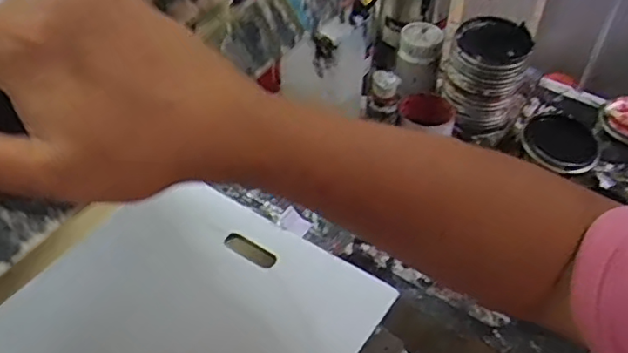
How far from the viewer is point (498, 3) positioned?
33.15 inches

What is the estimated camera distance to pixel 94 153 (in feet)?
0.772

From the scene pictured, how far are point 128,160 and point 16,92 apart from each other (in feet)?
0.163

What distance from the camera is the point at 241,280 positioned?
684 millimetres

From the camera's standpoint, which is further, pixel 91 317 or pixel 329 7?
pixel 91 317

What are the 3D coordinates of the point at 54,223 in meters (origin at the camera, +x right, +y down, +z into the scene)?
(-0.111, 0.020, 0.256)

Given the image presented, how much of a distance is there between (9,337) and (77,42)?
0.500 m

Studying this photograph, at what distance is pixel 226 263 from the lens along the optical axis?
2.249 feet

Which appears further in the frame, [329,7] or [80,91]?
[329,7]

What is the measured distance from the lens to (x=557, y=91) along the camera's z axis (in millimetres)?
947

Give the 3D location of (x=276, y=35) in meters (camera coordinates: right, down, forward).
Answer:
(-0.022, -0.083, 0.346)

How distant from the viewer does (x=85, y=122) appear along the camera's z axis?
0.231 m

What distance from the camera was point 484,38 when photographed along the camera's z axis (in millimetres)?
778

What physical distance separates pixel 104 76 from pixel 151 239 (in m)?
0.452

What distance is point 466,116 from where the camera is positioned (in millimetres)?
831

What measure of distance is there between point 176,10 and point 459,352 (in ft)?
1.538

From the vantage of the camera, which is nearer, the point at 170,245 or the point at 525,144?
the point at 170,245

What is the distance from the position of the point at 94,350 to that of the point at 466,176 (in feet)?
1.542

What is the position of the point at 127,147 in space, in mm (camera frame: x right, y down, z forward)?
(-75, -12, 240)

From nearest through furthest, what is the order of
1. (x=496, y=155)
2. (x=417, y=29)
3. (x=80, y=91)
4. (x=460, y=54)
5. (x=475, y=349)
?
1. (x=80, y=91)
2. (x=496, y=155)
3. (x=475, y=349)
4. (x=460, y=54)
5. (x=417, y=29)

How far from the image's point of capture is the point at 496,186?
33.7cm

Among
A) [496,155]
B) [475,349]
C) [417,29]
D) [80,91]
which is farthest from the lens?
[417,29]

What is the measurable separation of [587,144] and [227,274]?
546mm
